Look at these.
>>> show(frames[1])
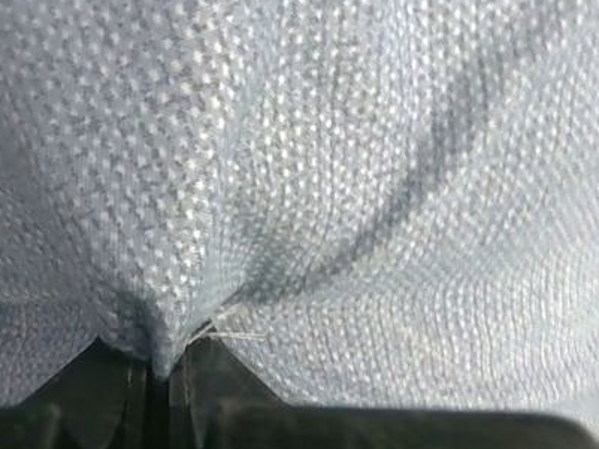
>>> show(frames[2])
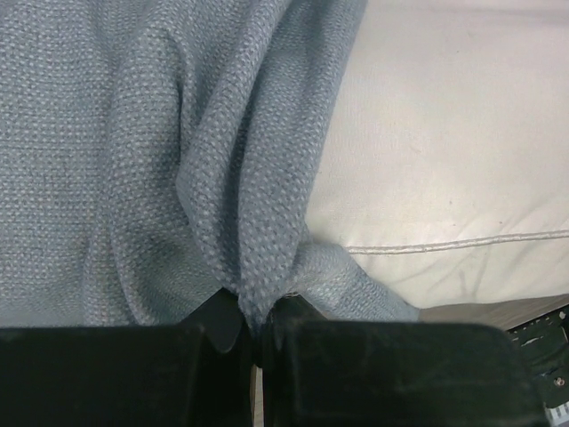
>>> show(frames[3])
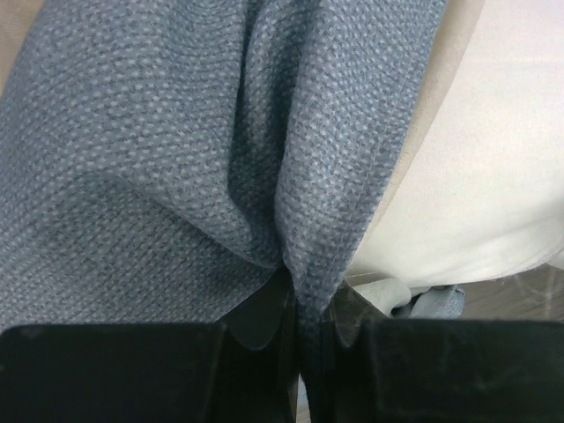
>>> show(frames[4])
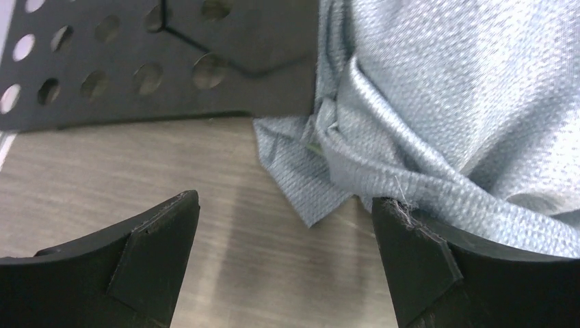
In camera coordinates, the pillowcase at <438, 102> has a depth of 111 millimeters.
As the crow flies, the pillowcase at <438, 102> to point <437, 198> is 36 millimeters.
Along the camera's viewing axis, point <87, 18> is 212 millimeters out.
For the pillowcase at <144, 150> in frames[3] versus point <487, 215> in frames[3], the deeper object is point <487, 215> in frames[3].
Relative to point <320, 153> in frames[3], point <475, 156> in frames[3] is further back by 70 millimeters.
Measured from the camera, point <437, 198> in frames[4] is 113 millimeters away.
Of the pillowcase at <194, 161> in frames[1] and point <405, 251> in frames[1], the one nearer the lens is the pillowcase at <194, 161> in frames[1].
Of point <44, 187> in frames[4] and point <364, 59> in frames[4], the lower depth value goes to point <364, 59> in frames[4].
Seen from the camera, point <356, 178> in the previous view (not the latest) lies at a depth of 108 millimeters.
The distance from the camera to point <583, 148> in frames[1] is 155 millimeters.
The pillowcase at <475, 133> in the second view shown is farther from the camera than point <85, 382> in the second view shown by 146 millimeters.
